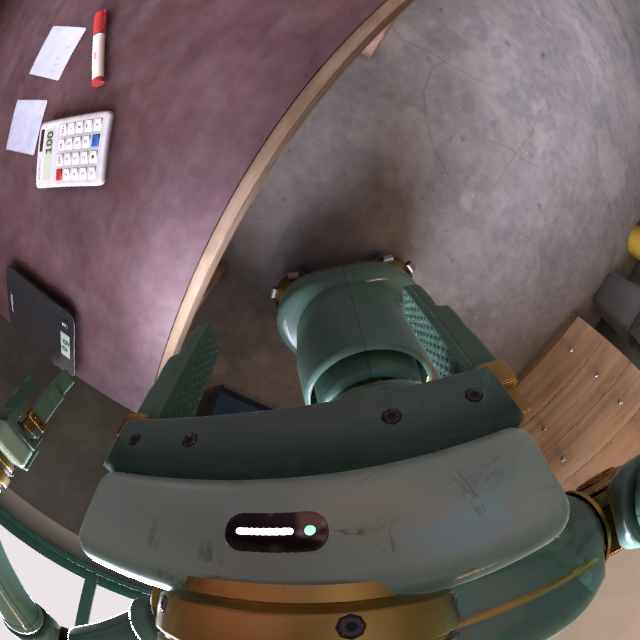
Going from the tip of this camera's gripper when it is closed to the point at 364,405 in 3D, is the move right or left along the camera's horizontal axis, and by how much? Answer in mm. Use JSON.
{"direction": "right", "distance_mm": 18}

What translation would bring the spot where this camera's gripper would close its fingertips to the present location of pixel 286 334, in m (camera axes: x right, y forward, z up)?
(-0.096, 0.694, -0.045)

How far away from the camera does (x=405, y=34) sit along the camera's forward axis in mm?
556

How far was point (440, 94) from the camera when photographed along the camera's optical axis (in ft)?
2.229

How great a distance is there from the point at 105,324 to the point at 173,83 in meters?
0.365

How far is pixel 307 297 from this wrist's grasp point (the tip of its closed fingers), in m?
0.636

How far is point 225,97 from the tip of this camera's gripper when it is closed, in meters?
0.270

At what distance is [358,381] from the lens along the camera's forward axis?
0.555m

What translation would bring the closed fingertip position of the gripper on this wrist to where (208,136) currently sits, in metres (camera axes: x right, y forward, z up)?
(-0.116, 0.087, 0.204)

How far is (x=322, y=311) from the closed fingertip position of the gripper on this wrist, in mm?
537

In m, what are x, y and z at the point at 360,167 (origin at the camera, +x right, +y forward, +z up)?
(0.138, 0.831, 0.521)

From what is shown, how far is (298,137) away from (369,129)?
0.794ft

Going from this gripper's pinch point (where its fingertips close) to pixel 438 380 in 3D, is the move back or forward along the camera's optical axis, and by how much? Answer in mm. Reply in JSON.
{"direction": "back", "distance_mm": 89}

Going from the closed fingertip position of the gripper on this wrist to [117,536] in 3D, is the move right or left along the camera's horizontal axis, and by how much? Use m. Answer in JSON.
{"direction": "left", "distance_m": 0.036}

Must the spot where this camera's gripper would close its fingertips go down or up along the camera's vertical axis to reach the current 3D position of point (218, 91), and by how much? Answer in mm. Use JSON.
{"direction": "up", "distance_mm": 252}

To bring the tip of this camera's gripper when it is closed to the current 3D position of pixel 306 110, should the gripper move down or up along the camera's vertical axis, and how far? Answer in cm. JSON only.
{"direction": "up", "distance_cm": 23.7}

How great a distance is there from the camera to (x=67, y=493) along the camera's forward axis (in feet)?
2.113

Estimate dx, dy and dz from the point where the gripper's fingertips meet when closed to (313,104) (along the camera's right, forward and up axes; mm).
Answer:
(0, 103, 256)

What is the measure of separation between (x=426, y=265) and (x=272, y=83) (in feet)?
3.066

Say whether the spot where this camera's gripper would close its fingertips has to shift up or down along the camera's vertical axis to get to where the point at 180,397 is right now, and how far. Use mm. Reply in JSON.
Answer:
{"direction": "down", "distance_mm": 34}
